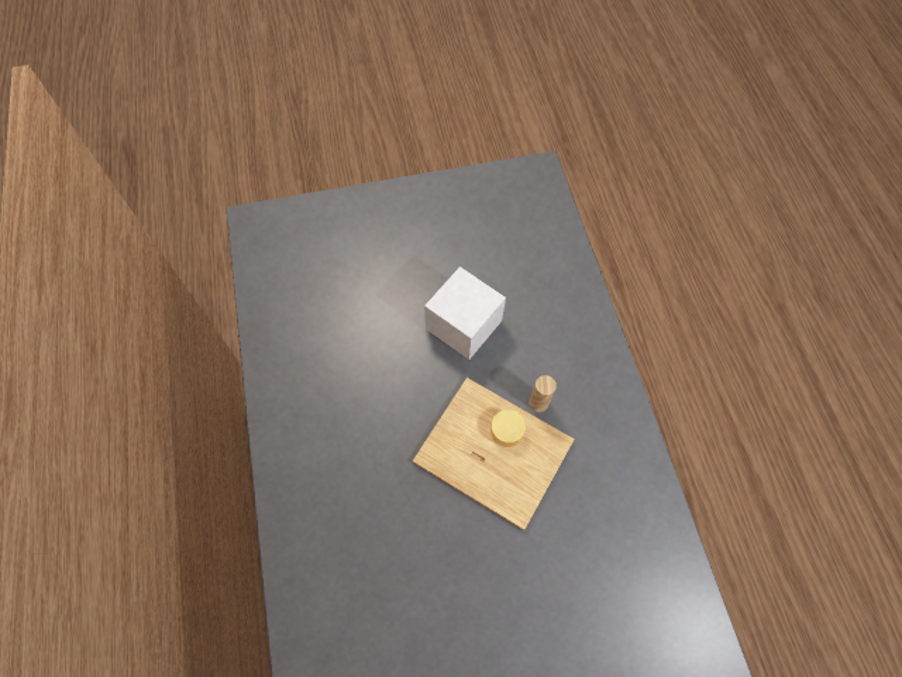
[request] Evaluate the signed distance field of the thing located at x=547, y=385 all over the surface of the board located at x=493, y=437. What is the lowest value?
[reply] approximately 11 millimetres
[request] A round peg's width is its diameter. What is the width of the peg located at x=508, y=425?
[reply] approximately 50 millimetres
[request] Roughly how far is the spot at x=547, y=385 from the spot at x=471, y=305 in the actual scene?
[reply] approximately 168 millimetres
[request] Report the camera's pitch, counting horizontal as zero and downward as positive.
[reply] approximately 65°
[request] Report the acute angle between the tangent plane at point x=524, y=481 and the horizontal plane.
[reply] approximately 0°
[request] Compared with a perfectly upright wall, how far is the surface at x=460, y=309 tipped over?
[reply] approximately 90°
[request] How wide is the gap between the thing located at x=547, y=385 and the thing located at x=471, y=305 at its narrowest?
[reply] approximately 113 millimetres
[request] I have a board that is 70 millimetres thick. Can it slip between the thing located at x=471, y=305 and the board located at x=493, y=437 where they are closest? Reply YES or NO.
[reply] NO
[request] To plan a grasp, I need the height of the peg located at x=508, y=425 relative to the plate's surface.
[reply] approximately 25 millimetres
